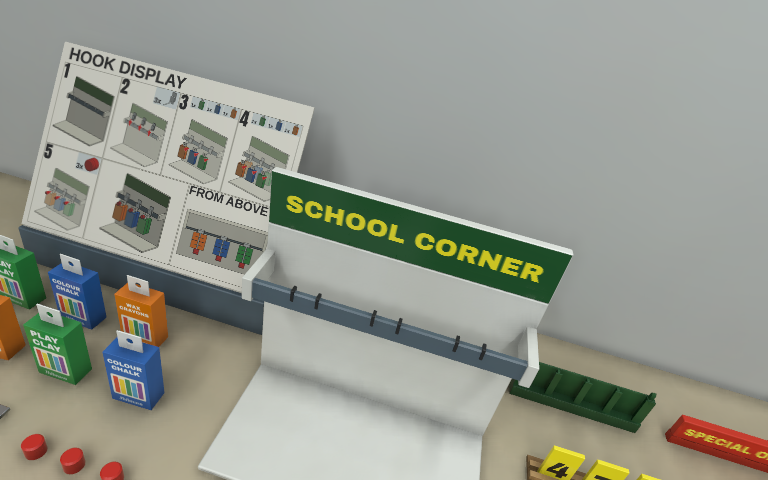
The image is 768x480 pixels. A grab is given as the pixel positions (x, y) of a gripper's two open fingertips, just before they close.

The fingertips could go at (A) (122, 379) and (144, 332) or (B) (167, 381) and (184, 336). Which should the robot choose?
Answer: A

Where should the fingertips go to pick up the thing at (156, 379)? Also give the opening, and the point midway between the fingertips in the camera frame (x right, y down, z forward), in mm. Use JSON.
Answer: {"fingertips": [[99, 341], [163, 363]], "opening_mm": 88, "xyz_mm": [-313, 139, 580]}

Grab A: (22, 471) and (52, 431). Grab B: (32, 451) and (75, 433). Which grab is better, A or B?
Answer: A

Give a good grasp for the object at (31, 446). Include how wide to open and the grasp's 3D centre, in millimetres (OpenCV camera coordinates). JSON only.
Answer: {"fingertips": [[13, 460], [57, 439]], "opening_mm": 43, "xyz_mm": [-404, 244, 543]}

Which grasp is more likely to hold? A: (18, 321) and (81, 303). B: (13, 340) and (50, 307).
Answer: B

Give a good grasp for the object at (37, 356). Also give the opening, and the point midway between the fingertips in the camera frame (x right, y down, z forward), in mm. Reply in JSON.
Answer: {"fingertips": [[25, 339], [80, 315]], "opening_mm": 62, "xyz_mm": [-417, 110, 591]}

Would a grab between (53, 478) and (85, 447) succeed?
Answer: Yes

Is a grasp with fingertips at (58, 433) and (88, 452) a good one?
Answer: No

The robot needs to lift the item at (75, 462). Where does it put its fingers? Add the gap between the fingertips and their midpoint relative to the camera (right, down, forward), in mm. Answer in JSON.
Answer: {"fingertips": [[52, 474], [95, 454]], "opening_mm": 43, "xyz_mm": [-356, 258, 538]}

